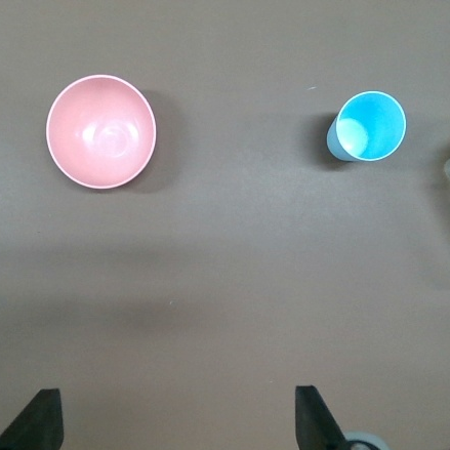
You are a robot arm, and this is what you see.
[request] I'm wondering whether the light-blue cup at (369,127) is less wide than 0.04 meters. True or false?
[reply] false
